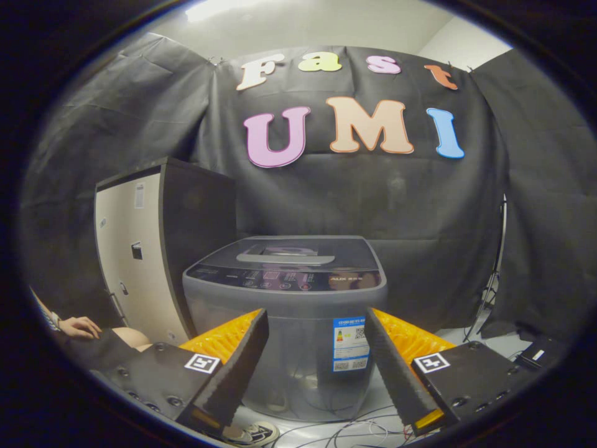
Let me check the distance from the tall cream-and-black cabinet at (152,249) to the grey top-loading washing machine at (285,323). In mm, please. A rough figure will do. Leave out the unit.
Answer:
294
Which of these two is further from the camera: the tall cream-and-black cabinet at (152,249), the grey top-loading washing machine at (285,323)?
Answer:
tall cream-and-black cabinet
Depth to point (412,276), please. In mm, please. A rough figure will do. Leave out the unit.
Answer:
697
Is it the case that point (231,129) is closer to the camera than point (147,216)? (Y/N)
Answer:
N
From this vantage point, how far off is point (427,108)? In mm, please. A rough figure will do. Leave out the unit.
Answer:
628
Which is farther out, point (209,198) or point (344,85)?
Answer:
point (344,85)
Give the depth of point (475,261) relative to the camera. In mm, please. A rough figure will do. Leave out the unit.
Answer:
636
